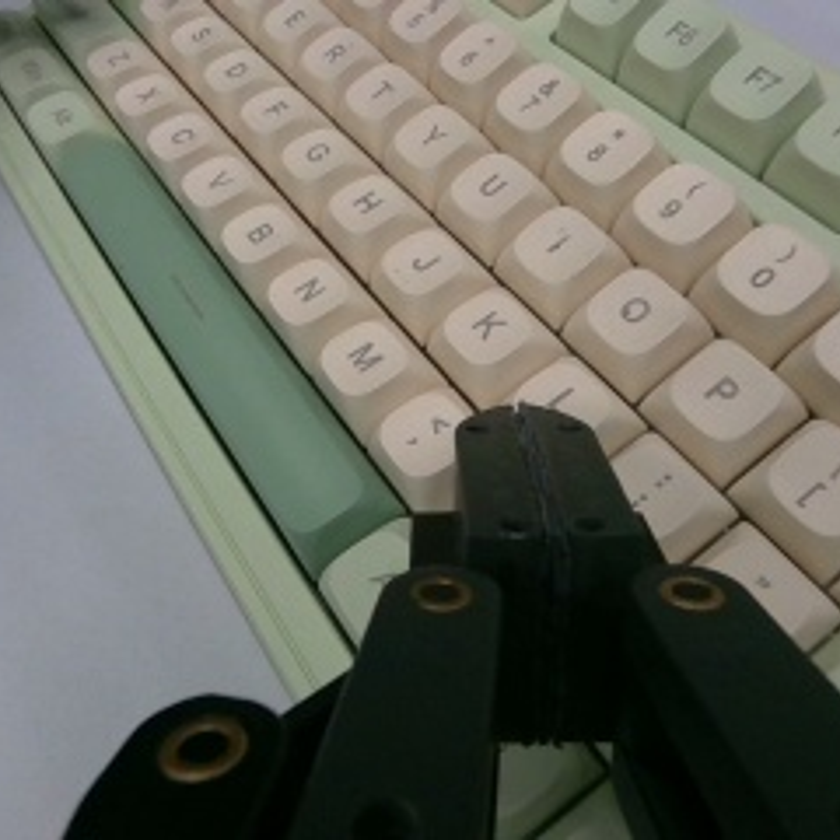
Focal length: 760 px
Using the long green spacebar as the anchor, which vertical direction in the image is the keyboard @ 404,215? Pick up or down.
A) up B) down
A)

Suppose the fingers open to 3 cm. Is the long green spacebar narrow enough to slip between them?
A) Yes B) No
A)

